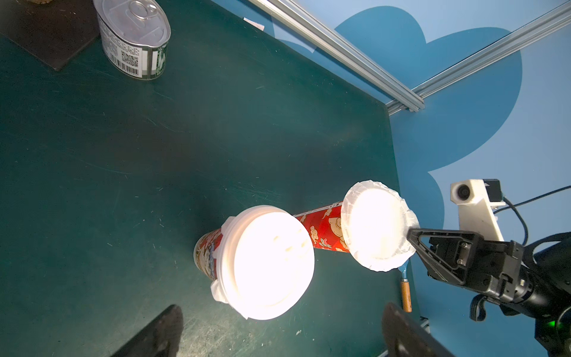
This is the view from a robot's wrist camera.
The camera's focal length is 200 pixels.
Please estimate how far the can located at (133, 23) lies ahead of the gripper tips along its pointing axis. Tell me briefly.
Roughly 23.2cm.
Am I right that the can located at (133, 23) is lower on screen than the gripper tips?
No.
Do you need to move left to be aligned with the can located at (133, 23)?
Yes.
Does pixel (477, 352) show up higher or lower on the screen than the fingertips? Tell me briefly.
Pixel (477, 352) is lower in the camera image.
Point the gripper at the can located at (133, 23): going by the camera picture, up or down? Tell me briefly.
The answer is up.
